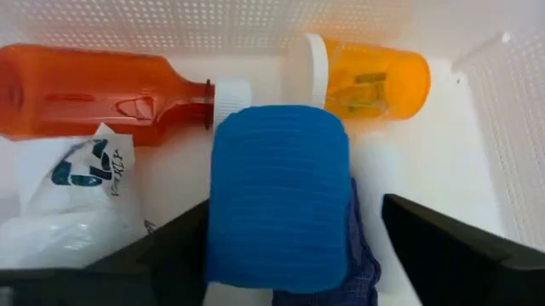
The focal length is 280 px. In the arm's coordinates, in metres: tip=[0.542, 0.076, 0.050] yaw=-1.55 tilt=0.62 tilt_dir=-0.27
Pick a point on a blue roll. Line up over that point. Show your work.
Blue roll: pixel (277, 195)
Spot straight below the gripper: (280, 208)
Error right in the picture ≈ -0.015 m
Error up in the picture ≈ -0.001 m
Picture right, in the arm's axes = (cos(yaw), sin(yaw)) = (cos(-1.55), sin(-1.55)) = (0.021, -1.000)
Picture up, in the arm's axes = (-sin(yaw), cos(yaw)) = (1.000, 0.021)
Move = error right × picture right + error up × picture up = -0.015 × (0.021, -1.000) + (-0.001) × (1.000, 0.021) = (-0.001, 0.015) m
New position = tip + move = (0.542, 0.076) + (-0.001, 0.015) = (0.541, 0.091) m
Distance to move = √((-0.001)² + 0.015²) = 0.015 m
Lined up to begin with (within 0.02 m)? 0.015 < 0.02, so yes
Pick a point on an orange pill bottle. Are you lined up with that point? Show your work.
Orange pill bottle: pixel (366, 81)
Spot straight below the gripper: (280, 208)
Error right in the picture ≈ 0.038 m
Error up in the picture ≈ 0.061 m
Picture right, in the arm's axes = (cos(yaw), sin(yaw)) = (cos(-1.55), sin(-1.55)) = (0.021, -1.000)
Picture up, in the arm's axes = (-sin(yaw), cos(yaw)) = (1.000, 0.021)
Move = error right × picture right + error up × picture up = 0.038 × (0.021, -1.000) + 0.061 × (1.000, 0.021) = (0.062, -0.037) m
New position = tip + move = (0.542, 0.076) + (0.062, -0.037) = (0.604, 0.039) m
Distance to move = √(0.062² + (-0.037)²) = 0.072 m
Lined up (within 0.02 m)? 0.072 ≥ 0.02, so no
